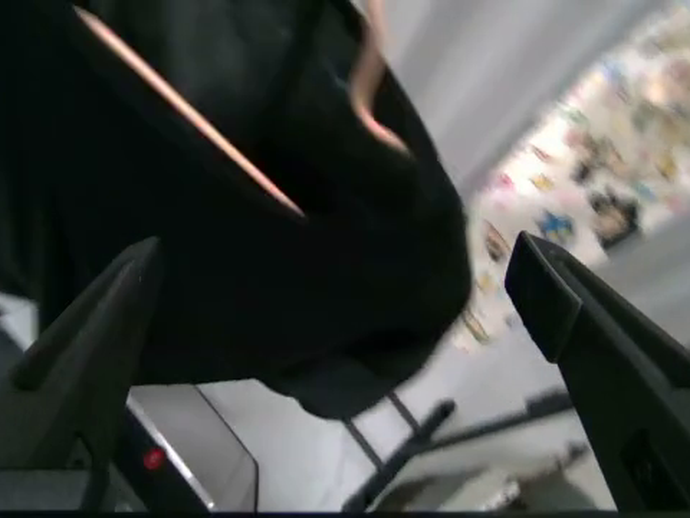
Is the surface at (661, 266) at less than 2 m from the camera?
Yes.
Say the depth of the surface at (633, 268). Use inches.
51.9 in.
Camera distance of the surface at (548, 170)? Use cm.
60.8 cm.
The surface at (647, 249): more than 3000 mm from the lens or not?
No.
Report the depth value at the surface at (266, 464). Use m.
1.002 m.
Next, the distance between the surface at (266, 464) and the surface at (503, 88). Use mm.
1176 mm.
